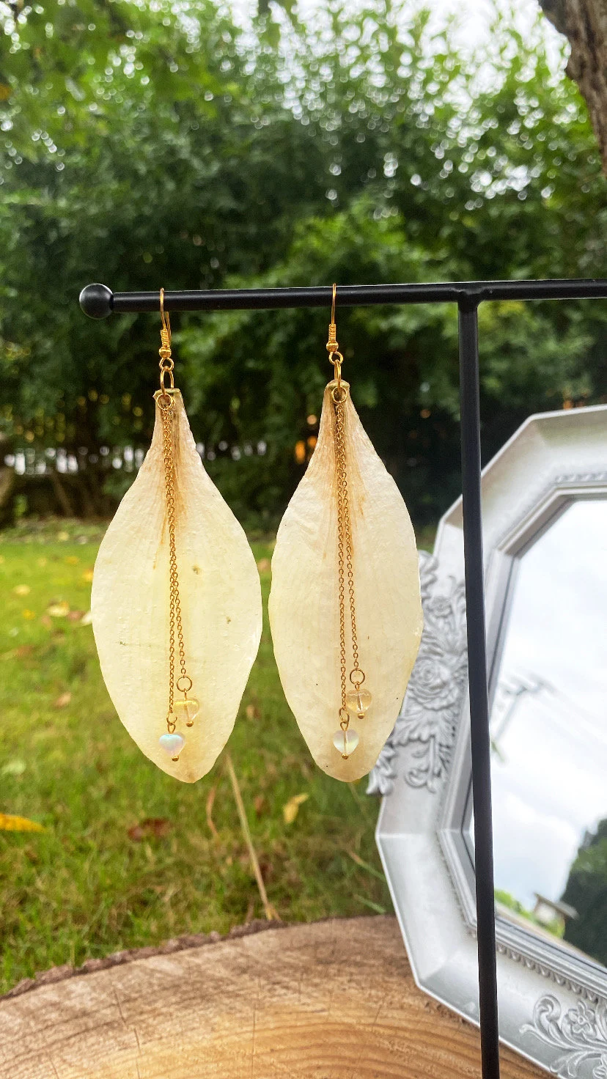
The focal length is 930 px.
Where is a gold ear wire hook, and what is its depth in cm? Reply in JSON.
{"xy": [166, 347], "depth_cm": 20.3}
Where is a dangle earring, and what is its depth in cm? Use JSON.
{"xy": [347, 591], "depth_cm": 21.2}
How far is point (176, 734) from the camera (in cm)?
20.7
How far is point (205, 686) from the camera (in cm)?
21.5
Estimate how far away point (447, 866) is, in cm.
27.9
